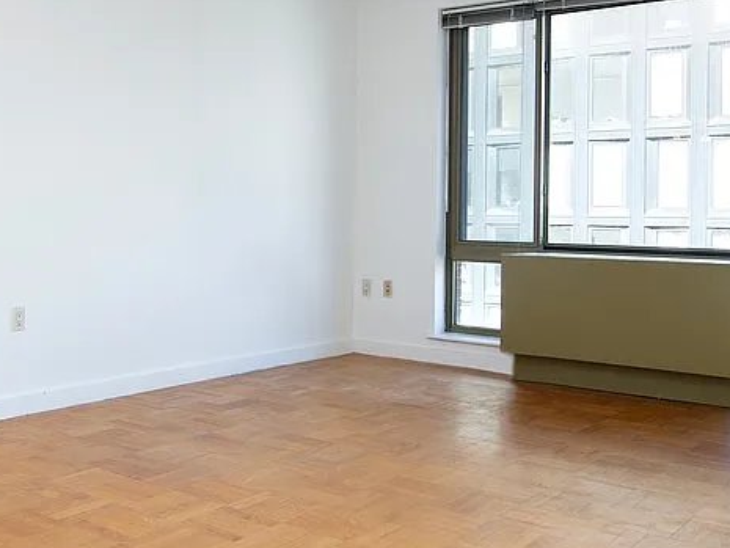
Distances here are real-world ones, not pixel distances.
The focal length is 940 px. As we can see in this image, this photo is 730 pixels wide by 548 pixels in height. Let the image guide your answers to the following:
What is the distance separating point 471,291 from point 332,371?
1.20 metres

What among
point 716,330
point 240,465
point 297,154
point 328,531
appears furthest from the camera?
point 297,154

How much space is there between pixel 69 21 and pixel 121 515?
8.85ft

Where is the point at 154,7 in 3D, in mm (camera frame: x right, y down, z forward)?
(-1189, -1501, 5139)

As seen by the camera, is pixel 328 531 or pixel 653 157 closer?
pixel 328 531

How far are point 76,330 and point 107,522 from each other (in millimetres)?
1910

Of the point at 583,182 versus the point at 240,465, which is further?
the point at 583,182

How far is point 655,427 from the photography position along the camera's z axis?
4.83 meters

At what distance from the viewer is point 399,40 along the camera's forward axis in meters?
6.66

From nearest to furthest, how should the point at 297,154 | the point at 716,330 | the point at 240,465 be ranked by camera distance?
the point at 240,465
the point at 716,330
the point at 297,154

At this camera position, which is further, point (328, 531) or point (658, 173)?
point (658, 173)

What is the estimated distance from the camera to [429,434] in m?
4.47

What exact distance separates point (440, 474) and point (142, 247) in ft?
7.29

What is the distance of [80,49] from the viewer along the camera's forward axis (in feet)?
15.4

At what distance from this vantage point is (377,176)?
680cm

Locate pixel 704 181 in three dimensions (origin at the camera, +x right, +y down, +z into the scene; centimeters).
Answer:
(188, -53, 573)

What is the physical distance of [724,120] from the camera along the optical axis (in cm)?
564

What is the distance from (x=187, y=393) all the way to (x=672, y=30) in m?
3.50

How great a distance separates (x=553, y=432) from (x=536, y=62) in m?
2.66

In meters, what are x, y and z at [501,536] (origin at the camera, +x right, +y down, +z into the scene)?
(0.40, 0.81, 3.06)

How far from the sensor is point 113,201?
193 inches

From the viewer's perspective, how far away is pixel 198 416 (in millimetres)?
4585

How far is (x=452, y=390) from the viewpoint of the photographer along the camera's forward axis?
5627 mm
